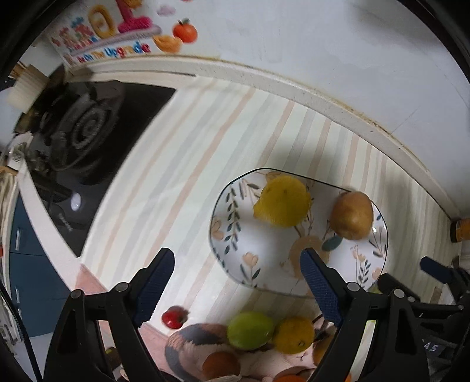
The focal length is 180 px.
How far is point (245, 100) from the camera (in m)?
0.30
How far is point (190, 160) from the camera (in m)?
0.27
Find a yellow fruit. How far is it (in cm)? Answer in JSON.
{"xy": [294, 334], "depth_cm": 16.1}
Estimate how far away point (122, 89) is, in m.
0.26
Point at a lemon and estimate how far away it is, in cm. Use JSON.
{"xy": [284, 202], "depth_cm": 18.6}
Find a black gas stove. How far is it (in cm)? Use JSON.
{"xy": [90, 126], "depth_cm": 28.1}
